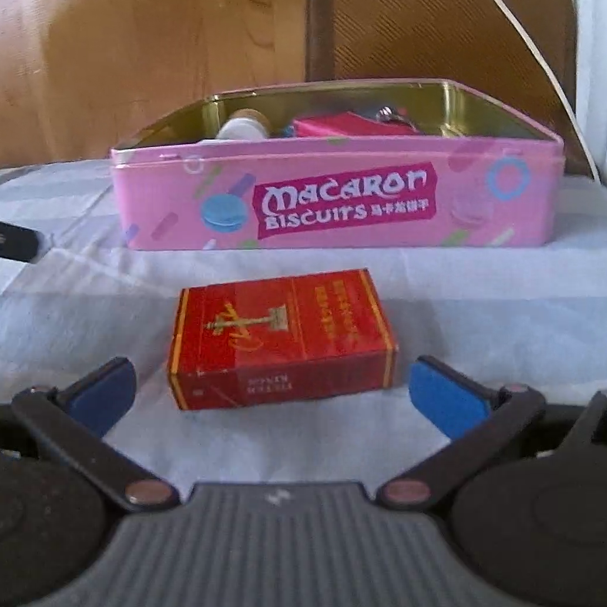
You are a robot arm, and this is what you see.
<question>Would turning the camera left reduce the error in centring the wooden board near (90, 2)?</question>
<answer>yes</answer>
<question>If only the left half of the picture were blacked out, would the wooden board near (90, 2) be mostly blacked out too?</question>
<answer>yes</answer>
